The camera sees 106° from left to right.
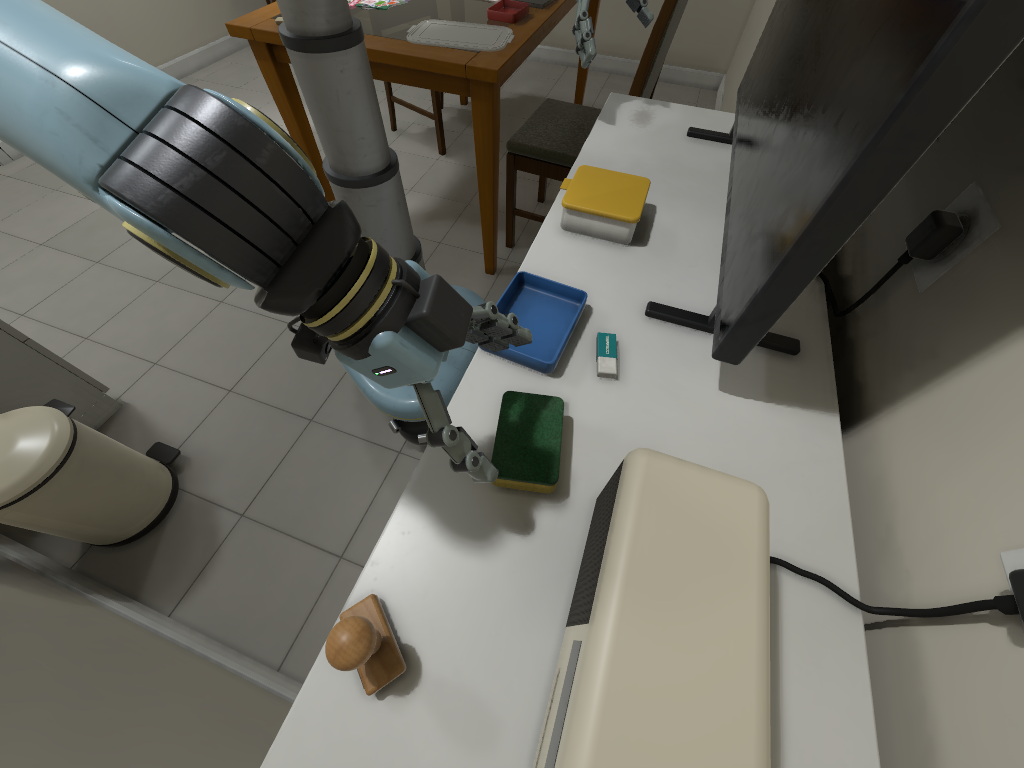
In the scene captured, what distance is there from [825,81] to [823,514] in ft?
1.282

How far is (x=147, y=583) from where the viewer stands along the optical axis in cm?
103.8

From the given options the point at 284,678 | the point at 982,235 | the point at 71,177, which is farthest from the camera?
the point at 284,678

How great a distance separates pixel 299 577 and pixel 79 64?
3.866 ft

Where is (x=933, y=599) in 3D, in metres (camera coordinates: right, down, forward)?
(0.337, 0.172, 0.312)

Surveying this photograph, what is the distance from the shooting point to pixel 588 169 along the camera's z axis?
0.621 m

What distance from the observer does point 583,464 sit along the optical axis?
0.402m

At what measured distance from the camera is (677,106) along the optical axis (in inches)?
33.84

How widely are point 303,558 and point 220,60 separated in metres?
3.805

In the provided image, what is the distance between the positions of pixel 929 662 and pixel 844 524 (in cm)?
10.9

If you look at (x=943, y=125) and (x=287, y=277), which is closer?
(x=287, y=277)

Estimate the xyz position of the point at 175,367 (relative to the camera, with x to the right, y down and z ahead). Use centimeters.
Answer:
(-122.1, -6.0, 141.6)

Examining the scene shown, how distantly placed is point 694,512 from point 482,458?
150 mm

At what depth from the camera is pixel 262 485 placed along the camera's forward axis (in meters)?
1.188

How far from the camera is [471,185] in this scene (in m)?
2.094

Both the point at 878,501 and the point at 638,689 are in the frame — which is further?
the point at 878,501

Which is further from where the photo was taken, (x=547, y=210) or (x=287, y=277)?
(x=547, y=210)

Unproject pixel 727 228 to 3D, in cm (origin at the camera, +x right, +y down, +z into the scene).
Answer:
(28.5, -20.5, 51.5)

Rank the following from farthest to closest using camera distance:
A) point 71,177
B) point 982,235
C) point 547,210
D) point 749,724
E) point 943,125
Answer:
point 547,210 > point 982,235 > point 943,125 > point 749,724 > point 71,177

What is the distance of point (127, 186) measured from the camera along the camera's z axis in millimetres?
148

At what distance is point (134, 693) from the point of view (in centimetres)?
60.9

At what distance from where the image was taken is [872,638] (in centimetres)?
35.3

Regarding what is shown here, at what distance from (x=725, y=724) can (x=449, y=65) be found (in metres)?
1.401
